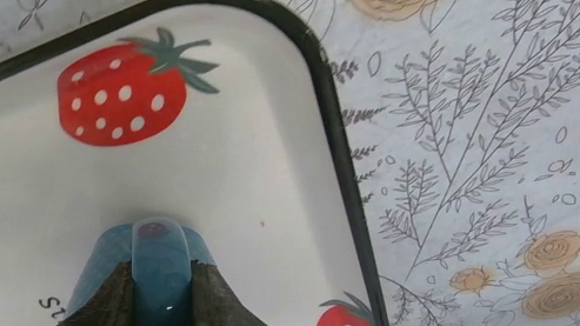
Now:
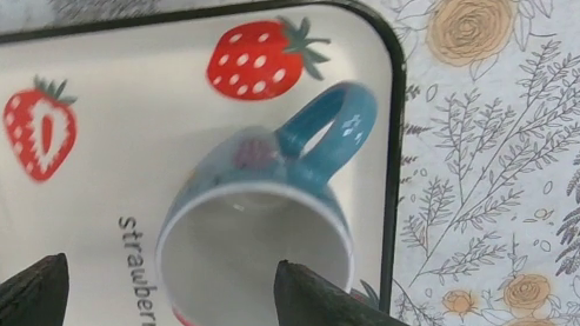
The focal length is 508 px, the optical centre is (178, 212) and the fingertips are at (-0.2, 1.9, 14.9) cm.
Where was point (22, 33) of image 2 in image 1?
out of view
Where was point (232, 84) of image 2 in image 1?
[101, 129]
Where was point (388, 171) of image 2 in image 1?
[339, 175]
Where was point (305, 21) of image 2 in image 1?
[162, 31]
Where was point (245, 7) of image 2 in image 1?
[74, 38]
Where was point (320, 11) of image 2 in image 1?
[176, 14]
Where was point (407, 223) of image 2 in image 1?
[385, 218]
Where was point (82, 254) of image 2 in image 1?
out of view
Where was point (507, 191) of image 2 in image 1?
[507, 152]
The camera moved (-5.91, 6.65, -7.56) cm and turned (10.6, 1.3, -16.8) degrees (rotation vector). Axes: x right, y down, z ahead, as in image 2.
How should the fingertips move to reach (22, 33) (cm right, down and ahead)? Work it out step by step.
Same point in image 1: out of view, so can't triangulate
Depth ≈ 27.0 cm
Right of the camera = (x - centre x) · depth / focal length = (22 - 178) · 27.0 / 508 = -8.3 cm
Down from the camera = (y - centre y) · depth / focal length = (33 - 212) · 27.0 / 508 = -9.5 cm
Offset = (right, down, depth) - fingertips = (-8.3, -9.5, 27.0) - (-0.2, 1.9, 14.9) = (-8.1, -11.4, 12.1) cm
Between the fingers? no
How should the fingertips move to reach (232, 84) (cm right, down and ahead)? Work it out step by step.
Same point in image 1: (101, 129)
Lens distortion: small
With the camera's turn undone = (101, 129) rotated by (-10.6, -1.3, 16.8) degrees = (104, 202)
Parallax in x = 104 - 232 = -128 px
Pixels from centre = 104 - 178 = -74 px
Depth = (focal length · move right - pixels from centre · move ahead) / parallax = (508 · (-5.91) - (-74) · (-7.56)) / (-128) = (-3002.28 - 559.44) / (-128) = -3561.72 / (-128) = 27.8 cm
Right of the camera = (x - centre x) · depth / focal length = (232 - 178) · 27.8 / 508 = 3.0 cm
Down from the camera = (y - centre y) · depth / focal length = (84 - 212) · 27.8 / 508 = -7.0 cm
Offset = (right, down, depth) - fingertips = (3.0, -7.0, 27.8) - (-0.2, 1.9, 14.9) = (3.2, -8.9, 12.9) cm
Between the fingers? no
